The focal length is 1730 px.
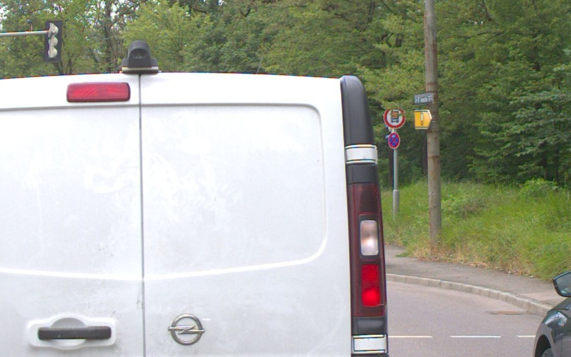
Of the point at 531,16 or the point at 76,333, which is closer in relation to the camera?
the point at 76,333

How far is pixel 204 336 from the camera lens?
19.8 feet

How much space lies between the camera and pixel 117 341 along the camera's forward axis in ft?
19.8

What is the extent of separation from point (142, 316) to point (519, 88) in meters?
33.6

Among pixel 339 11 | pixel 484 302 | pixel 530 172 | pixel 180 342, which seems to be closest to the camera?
pixel 180 342

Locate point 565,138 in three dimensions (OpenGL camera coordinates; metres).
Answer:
(5.97, 0.84, -37.28)

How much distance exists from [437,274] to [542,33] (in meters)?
13.2

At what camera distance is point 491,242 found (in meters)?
30.7

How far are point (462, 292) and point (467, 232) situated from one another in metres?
7.37

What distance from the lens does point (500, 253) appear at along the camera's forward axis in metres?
28.6

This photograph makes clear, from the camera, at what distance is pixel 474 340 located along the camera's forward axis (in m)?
17.3

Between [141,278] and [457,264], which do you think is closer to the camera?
[141,278]

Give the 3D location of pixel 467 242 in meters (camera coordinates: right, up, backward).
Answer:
(3.36, -1.18, -32.26)

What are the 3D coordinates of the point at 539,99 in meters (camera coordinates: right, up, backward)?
(5.43, 1.68, -37.28)

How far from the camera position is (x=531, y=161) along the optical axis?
39.7 m

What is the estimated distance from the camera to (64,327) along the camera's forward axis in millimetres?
6045

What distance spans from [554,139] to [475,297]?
1411 cm

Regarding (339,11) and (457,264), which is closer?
(457,264)

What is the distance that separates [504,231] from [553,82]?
10.6 meters

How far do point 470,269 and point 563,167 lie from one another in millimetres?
11589

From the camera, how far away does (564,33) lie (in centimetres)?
3947

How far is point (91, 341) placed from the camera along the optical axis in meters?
6.02

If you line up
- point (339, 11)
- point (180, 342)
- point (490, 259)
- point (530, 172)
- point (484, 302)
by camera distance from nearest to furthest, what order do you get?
point (180, 342) → point (484, 302) → point (490, 259) → point (530, 172) → point (339, 11)
